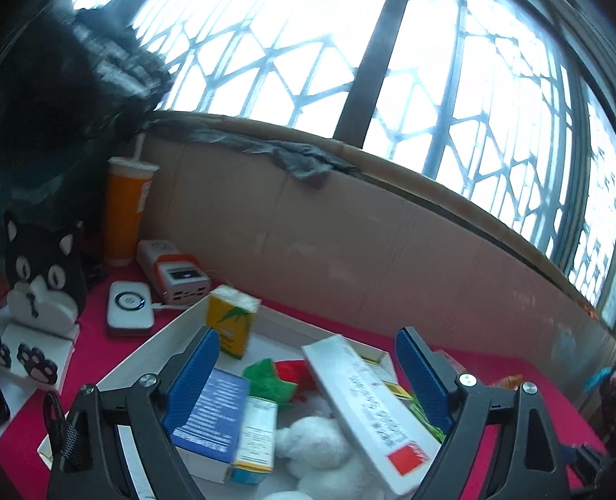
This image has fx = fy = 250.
Operator: depth from camera for the point at x=300, y=267
(Unit: cm)
Robot: 40.3 cm
Operator: What's the 3D distance the point at x=296, y=195 to the point at x=500, y=259, in cm?
Robot: 43.5 cm
Operator: I'd like the distance from the camera to the point at x=352, y=203. (Unit: cm)
Robot: 37.9 cm
Operator: which one is more distant the point at x=339, y=158 or the point at x=136, y=95
Robot: the point at x=339, y=158
Operator: Tell me the distance between the camera and the point at x=239, y=193. (Unit: cm)
Robot: 37.7 cm
Operator: distance the point at x=136, y=95 and the point at x=352, y=203
(Unit: cm)
Robot: 36.2 cm
Operator: From where this photo was taken, how far away is the point at x=500, y=259, in cm?
Robot: 39.7 cm
